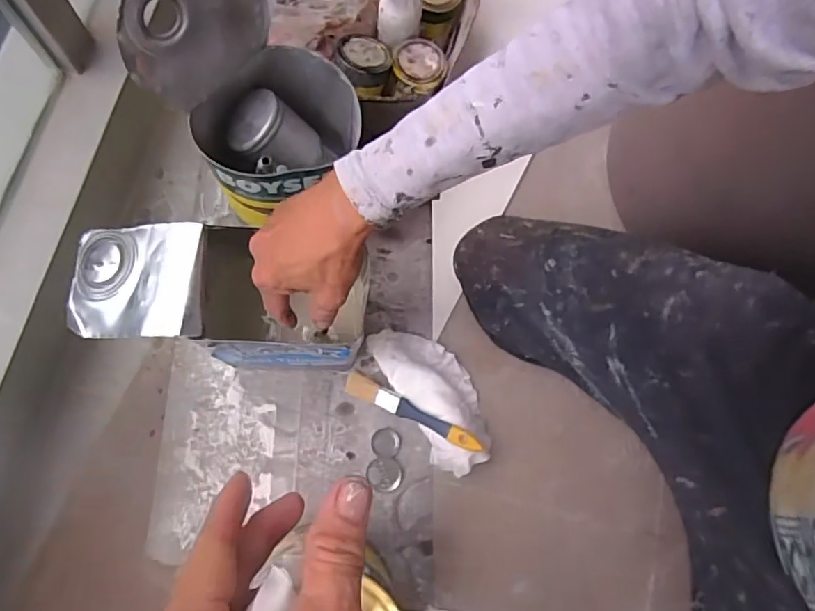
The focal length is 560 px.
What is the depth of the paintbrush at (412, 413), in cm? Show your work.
Edge pixels: (347, 380), (485, 447)
Physical size across the view ≈ 18.0 cm
Apparent size = √((485 - 347)² + (447 - 380)²) = 153 px
Depth = focal length · physical size / apparent size = 560 · 18.0 / 153 = 65.9 cm
